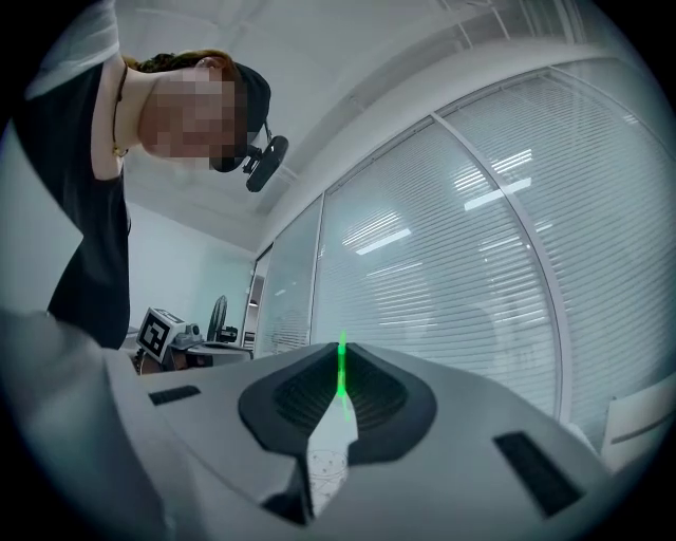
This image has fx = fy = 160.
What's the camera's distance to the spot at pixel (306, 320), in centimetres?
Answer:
I'd say 98.8 cm.
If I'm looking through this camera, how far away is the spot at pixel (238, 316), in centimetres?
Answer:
220.4 cm, roughly.
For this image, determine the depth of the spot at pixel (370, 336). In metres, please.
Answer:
Its depth is about 0.657 m.
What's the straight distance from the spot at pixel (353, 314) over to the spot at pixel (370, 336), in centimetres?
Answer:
Around 14.2 cm.
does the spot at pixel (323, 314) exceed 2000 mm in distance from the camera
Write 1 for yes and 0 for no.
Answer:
0
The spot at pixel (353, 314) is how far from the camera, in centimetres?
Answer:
Somewhere near 76.0 cm.
